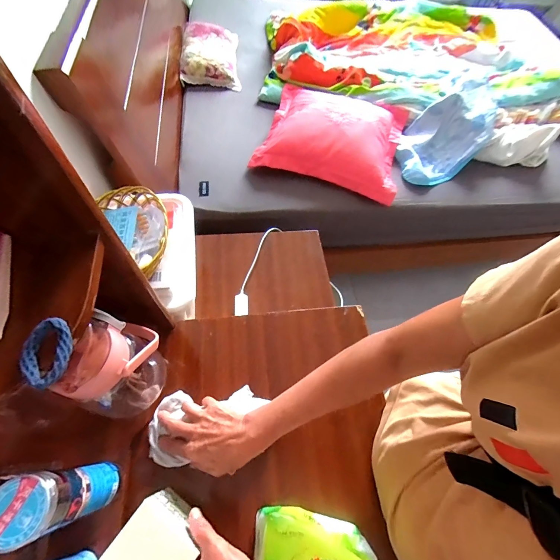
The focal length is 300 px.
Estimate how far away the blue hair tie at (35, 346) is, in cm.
22.2
